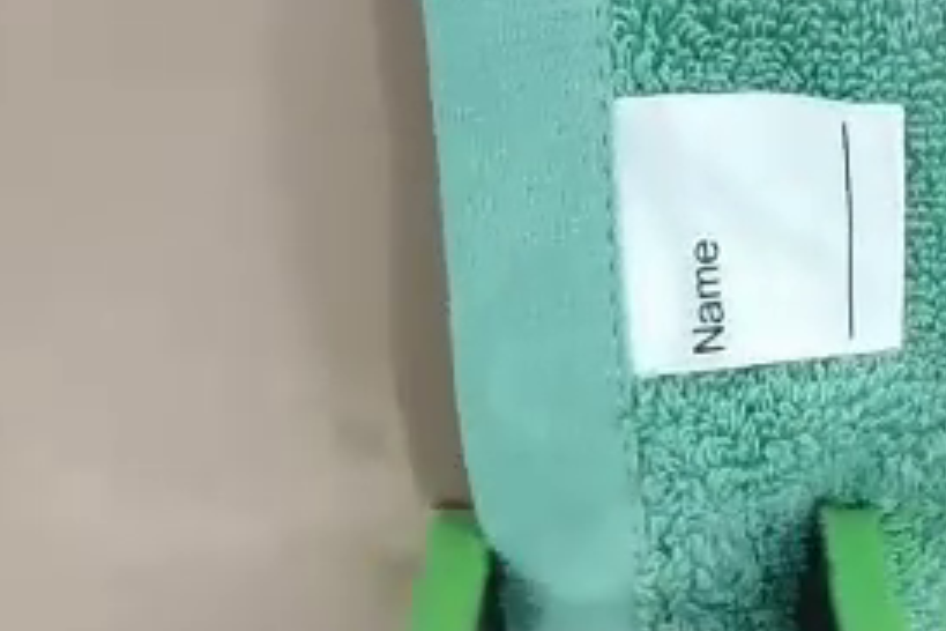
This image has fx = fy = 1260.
Q1. Does the small white label span more than 6 cm in width?
(A) Yes
(B) No
A1. B

Q2. Would the small white label have to shift to the right or to the left to be centred horizontally in the shot?
(A) left
(B) right
A2. A

